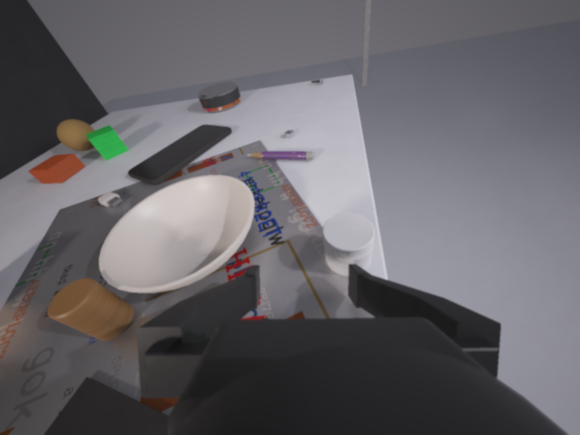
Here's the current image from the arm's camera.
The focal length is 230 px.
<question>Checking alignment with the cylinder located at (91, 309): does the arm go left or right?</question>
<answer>left</answer>
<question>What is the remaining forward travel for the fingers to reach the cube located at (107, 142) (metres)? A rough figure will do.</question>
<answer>around 0.26 m</answer>
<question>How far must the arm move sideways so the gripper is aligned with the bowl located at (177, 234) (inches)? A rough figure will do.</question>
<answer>5 in to the left</answer>
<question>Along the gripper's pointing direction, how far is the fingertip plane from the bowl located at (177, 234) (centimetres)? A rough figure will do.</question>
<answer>around 8 cm</answer>
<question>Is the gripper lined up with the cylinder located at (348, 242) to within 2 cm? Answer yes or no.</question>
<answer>no</answer>
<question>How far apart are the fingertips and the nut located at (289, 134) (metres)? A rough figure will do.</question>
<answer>around 0.25 m</answer>
